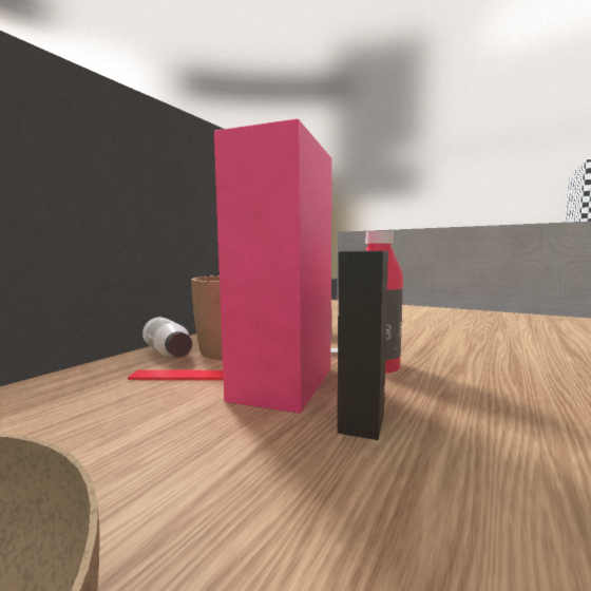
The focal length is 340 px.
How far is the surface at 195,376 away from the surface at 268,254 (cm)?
~17.0 cm
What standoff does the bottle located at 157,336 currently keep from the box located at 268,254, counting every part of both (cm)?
~10.1 cm
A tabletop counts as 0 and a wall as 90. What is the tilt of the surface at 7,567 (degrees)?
~51°
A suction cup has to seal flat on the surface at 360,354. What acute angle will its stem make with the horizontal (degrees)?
~0°
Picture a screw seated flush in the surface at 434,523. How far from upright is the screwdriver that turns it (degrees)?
~0°
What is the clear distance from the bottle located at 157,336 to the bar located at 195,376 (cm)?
~3.1 cm
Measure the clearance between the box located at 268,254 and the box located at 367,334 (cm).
~3.5 cm
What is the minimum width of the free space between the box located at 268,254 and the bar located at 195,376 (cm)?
~1.1 cm
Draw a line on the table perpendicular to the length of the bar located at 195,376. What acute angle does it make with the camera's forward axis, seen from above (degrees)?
~2°
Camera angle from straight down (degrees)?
~83°
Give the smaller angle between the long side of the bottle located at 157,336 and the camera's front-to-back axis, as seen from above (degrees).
~38°
